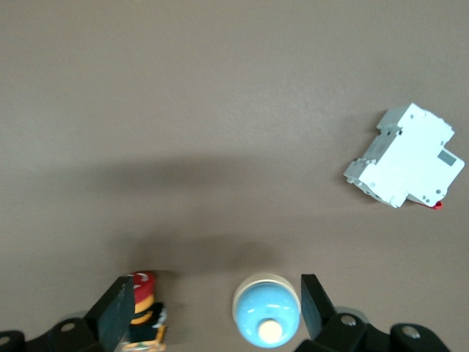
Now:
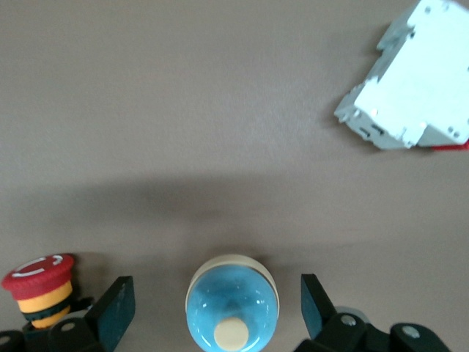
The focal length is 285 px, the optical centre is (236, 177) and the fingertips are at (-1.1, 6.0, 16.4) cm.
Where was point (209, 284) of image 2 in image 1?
[252, 296]
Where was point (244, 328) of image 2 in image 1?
[278, 326]
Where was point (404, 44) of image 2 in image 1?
[395, 138]
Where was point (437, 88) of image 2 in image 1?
[416, 169]
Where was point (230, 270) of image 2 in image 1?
[266, 286]
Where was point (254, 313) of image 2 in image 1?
[284, 316]
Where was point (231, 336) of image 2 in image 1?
[269, 331]
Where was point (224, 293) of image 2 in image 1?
[263, 302]
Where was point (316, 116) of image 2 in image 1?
[329, 175]
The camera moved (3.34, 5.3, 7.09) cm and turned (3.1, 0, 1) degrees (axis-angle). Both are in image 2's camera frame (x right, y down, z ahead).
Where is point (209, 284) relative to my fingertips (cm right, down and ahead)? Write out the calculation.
Same point in image 1: (252, 296)
Lens distortion: small
Corrected for the turn = (252, 296) rotated by (-3.1, 0, -1) degrees = (255, 314)
Disparity in x = 255 − 209 = 46 px
Pixels from centre = 255 − 236 = 19 px
Depth = (focal length × move right − pixels from centre × move ahead) / disparity = (285 × 3.34 − 19 × 7.09) / 46 = (951.9 − 134.71) / 46 = 817.19 / 46 = 17.8 cm
Right of the camera = (x − centre x) × depth / focal length = (209 − 236) × 17.8 / 285 = -1.7 cm
Down from the camera = (y − centre y) × depth / focal length = (284 − 177) × 17.8 / 285 = 6.7 cm
Offset = (right, down, depth) − fingertips = (-1.7, 6.7, 17.8) − (-1.1, 6.0, 16.4) = (-0.6, 0.7, 1.4) cm
Between the fingers? maybe
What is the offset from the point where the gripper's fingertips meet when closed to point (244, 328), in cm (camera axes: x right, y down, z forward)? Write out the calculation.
Same point in image 1: (278, 326)
Lens distortion: small
Corrected for the turn = (278, 326) rotated by (-3.1, 0, -1) degrees = (282, 345)
Disparity in x = 282 − 244 = 38 px
Pixels from centre = 282 − 236 = 46 px
Depth = (focal length × move right − pixels from centre × move ahead) / disparity = (285 × 3.34 − 46 × 7.09) / 38 = (951.9 − 326.14) / 38 = 625.76 / 38 = 16.5 cm
Right of the camera = (x − centre x) × depth / focal length = (244 − 236) × 16.5 / 285 = 0.5 cm
Down from the camera = (y − centre y) × depth / focal length = (328 − 177) × 16.5 / 285 = 8.7 cm
Offset = (right, down, depth) − fingertips = (0.5, 8.7, 16.5) − (-1.1, 6.0, 16.4) = (1.6, 2.7, 0.1) cm
Between the fingers? no
